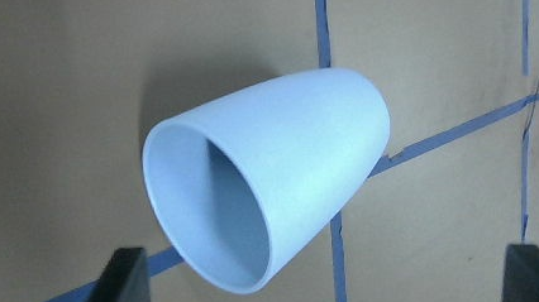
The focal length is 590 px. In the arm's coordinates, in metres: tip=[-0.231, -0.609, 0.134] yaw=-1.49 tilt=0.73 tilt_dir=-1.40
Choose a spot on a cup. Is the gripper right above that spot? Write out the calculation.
Cup: pixel (248, 173)
Going straight down, the gripper lands at: (108, 170)
Offset right in the picture ≈ 0.023 m
Offset up in the picture ≈ 0.008 m
Picture right, in the arm's axes = (cos(yaw), sin(yaw)) = (cos(-1.49), sin(-1.49)) = (0.081, -0.997)
Picture up, in the arm's axes = (-sin(yaw), cos(yaw)) = (0.997, 0.081)
Move = offset right · picture right + offset up · picture up = 0.023 · (0.081, -0.997) + 0.008 · (0.997, 0.081) = (0.010, -0.022) m
New position = tip + move = (-0.231, -0.609) + (0.010, -0.022) = (-0.221, -0.631) m
Distance to move = √(0.010² + (-0.022)²) = 0.024 m
Lined up (within 0.02 m)? 0.024 ≥ 0.02, so no
